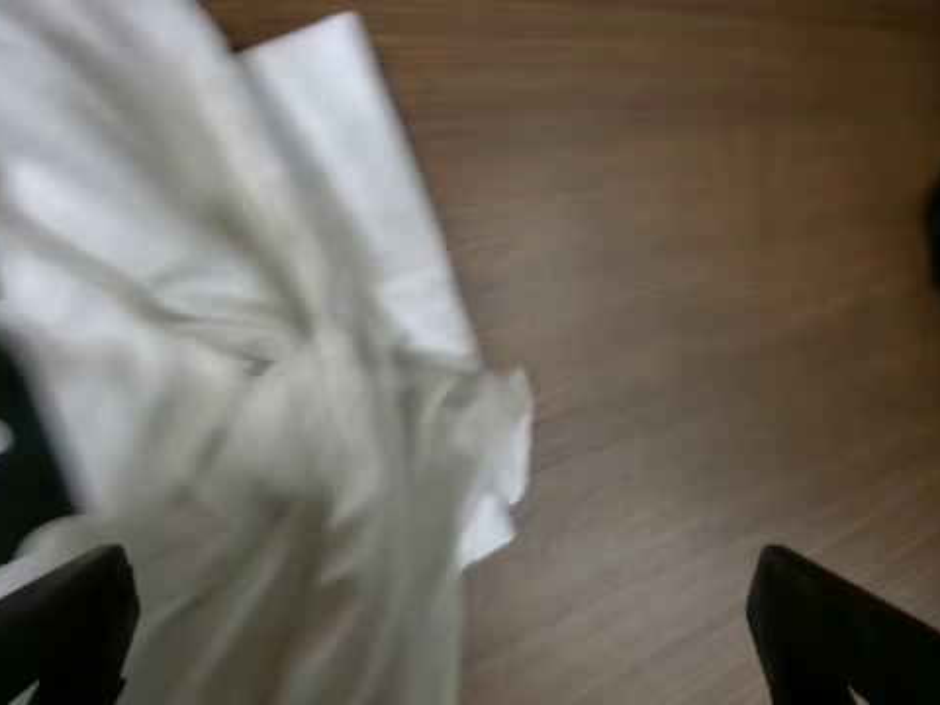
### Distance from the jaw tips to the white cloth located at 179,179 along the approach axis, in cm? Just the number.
10.8

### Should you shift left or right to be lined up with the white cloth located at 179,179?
left

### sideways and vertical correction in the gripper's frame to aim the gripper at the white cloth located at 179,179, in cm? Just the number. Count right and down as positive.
-7.4, -3.8

